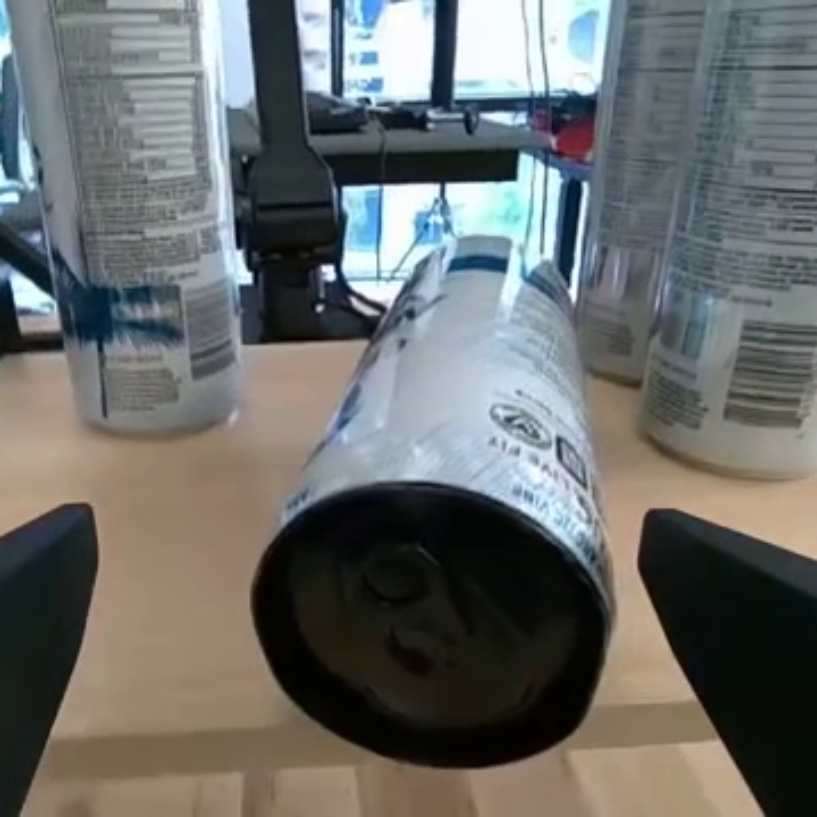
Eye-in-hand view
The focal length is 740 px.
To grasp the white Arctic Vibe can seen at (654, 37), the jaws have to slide right.
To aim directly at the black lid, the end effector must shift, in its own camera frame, down.
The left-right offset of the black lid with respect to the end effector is 0.7 centimeters right.
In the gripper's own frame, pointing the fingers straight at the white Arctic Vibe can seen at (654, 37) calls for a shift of 8.8 centimeters right and 8.3 centimeters up.
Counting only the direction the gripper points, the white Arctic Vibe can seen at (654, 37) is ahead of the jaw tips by 14.5 centimeters.
